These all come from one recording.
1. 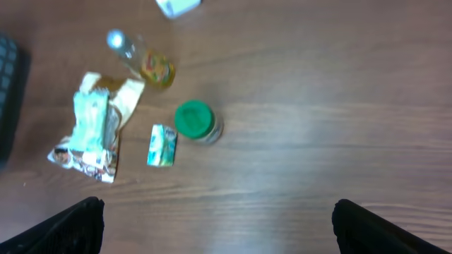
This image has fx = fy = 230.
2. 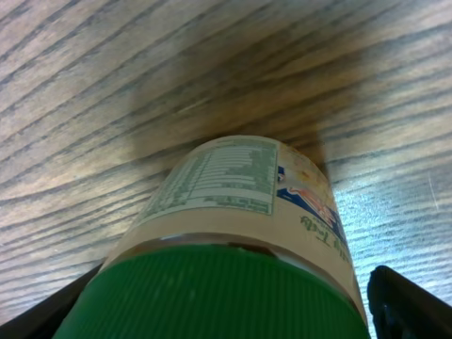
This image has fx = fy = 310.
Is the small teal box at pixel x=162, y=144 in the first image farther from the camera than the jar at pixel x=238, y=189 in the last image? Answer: yes
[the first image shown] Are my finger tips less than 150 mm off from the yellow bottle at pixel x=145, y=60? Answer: no
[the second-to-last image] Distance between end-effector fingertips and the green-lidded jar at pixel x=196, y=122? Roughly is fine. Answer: roughly 293 mm
